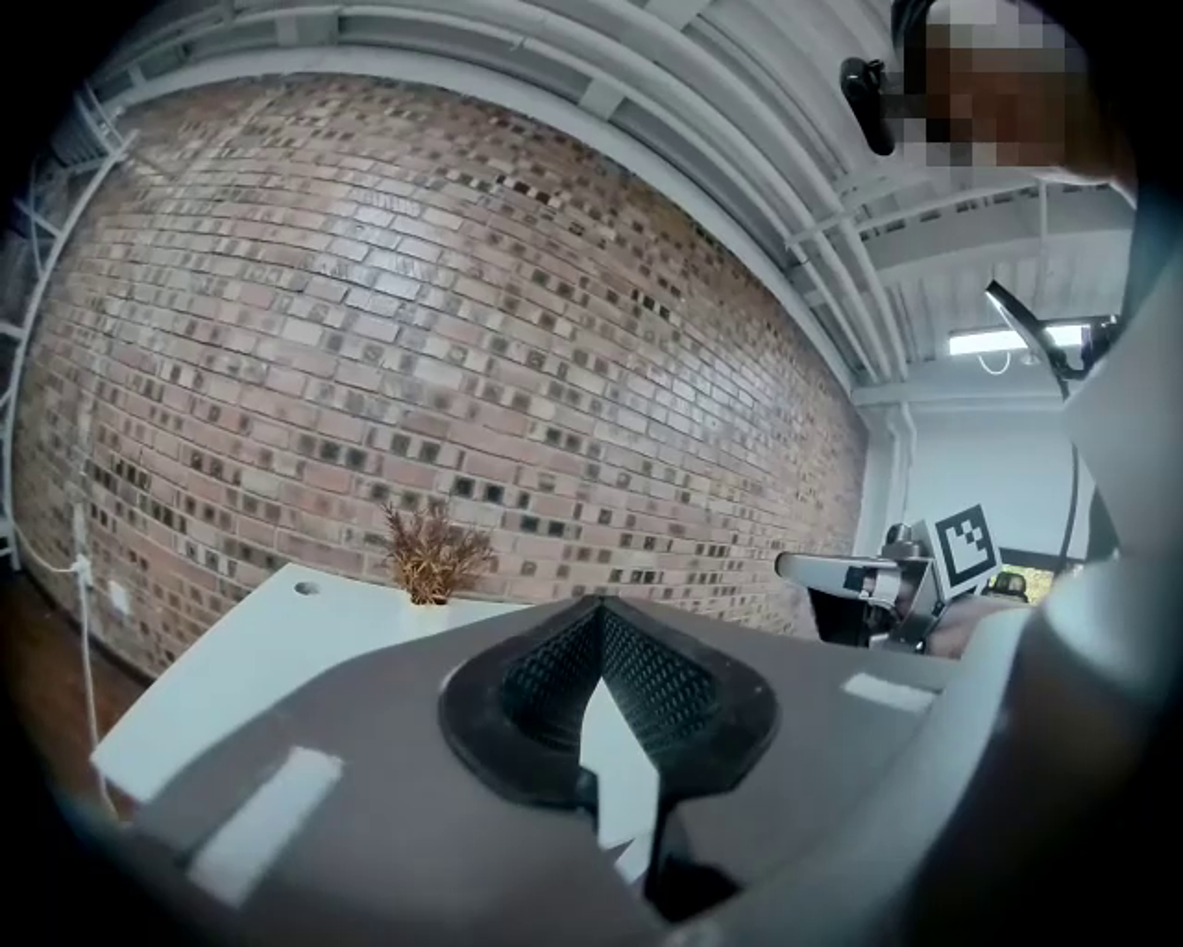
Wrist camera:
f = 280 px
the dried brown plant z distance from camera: 41.2 cm
